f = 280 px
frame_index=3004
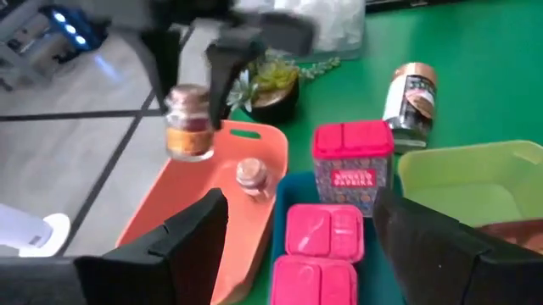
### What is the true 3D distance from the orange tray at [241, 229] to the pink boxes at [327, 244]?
5.8in.

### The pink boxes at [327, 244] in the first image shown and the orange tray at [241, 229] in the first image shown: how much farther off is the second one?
4.7in.

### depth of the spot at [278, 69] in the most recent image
15.5in.

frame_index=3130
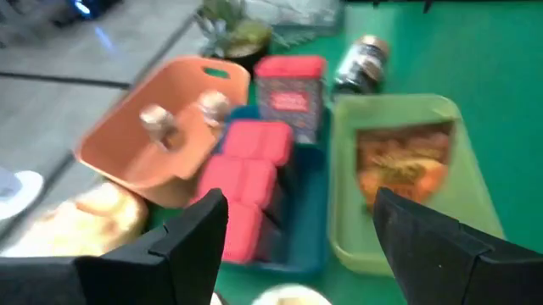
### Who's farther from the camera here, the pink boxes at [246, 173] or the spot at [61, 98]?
The spot at [61, 98].

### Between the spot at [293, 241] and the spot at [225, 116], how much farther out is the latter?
3.3in.

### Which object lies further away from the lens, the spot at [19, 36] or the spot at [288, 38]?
The spot at [19, 36].

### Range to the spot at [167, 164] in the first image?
13.7in.

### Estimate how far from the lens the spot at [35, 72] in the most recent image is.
100.5in.

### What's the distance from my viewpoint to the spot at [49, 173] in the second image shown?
65.7in.

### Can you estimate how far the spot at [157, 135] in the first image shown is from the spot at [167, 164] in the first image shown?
65.5in.

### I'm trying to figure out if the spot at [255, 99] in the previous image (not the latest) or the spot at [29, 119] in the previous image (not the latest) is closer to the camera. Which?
The spot at [255, 99] in the previous image (not the latest).

